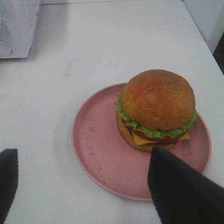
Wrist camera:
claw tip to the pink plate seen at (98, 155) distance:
26.5 cm.
